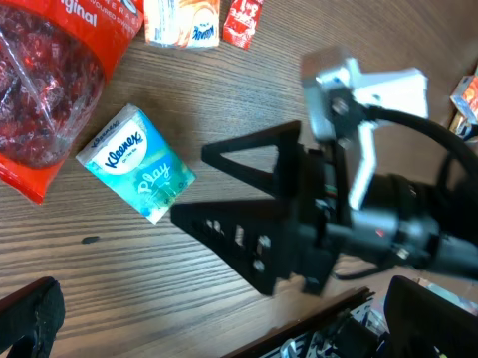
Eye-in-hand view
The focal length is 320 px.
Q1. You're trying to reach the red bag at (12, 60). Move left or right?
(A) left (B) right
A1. A

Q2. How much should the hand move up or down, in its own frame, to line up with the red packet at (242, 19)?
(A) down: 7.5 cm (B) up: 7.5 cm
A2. B

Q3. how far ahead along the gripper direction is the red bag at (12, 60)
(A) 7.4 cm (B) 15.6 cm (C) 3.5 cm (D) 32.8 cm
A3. A

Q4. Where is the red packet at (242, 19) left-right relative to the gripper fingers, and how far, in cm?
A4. right: 1.5 cm

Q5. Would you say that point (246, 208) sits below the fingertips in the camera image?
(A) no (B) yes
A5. A

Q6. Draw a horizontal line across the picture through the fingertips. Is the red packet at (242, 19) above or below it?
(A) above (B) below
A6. A

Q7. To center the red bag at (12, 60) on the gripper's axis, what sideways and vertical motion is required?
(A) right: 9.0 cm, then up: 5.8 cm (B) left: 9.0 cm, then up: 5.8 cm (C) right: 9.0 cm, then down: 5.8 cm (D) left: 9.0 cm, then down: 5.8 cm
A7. B

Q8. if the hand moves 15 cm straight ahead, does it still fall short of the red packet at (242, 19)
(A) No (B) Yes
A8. B

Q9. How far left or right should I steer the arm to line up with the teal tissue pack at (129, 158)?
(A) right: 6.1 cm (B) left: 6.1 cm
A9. B

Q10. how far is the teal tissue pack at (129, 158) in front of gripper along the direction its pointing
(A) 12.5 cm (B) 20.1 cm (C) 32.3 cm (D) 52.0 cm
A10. A

